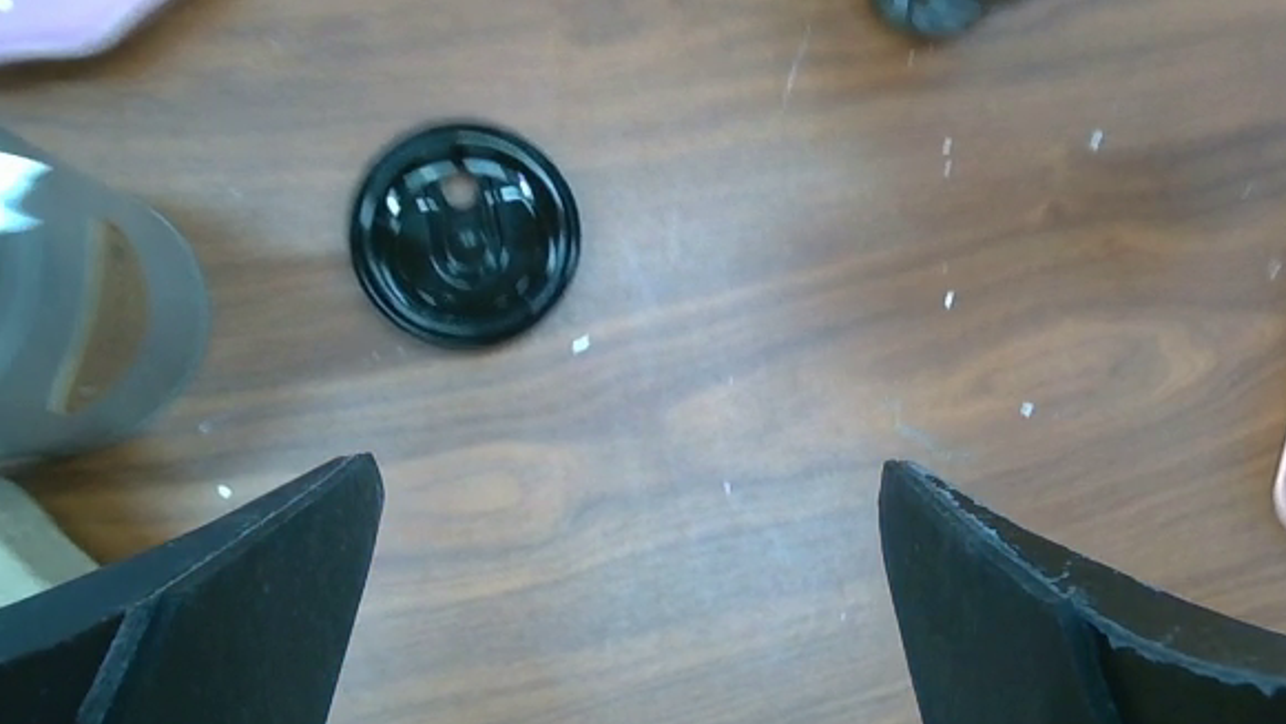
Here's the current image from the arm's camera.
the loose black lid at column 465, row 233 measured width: 8.8 centimeters.
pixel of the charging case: No charging case in this image.
